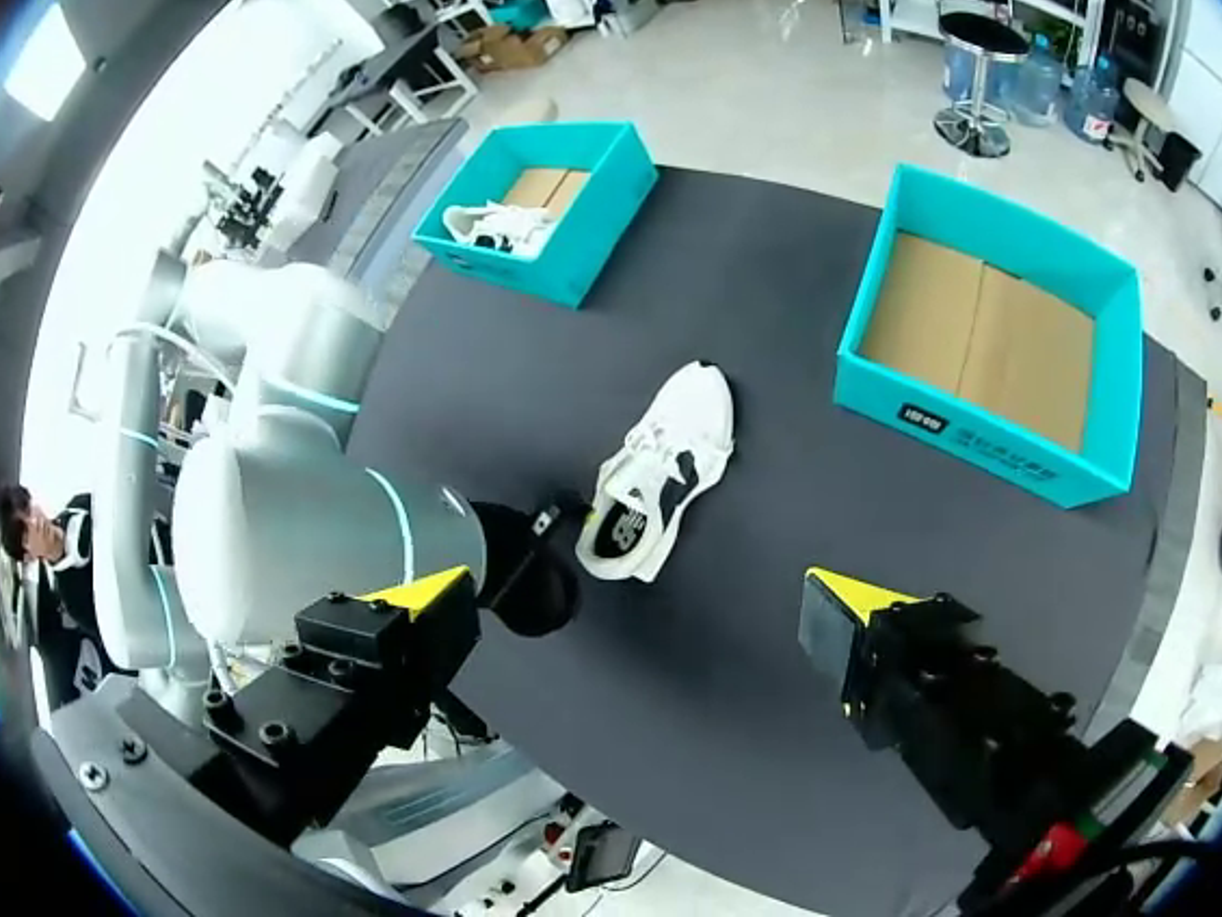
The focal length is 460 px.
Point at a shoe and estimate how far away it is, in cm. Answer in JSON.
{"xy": [673, 457], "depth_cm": 50.7}
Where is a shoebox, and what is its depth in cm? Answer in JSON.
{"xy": [576, 169], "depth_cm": 83.6}
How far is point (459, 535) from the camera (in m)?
0.258
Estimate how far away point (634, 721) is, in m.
0.496
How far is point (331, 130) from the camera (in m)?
3.008
